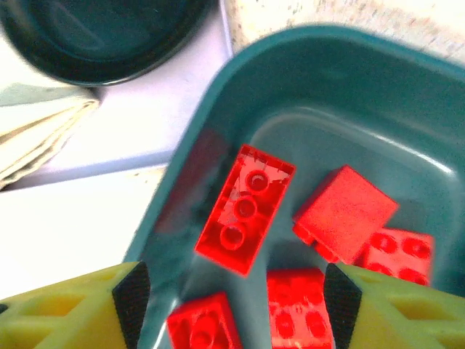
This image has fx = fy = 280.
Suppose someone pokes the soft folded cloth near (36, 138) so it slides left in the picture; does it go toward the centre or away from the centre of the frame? away from the centre
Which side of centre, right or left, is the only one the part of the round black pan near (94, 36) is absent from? right
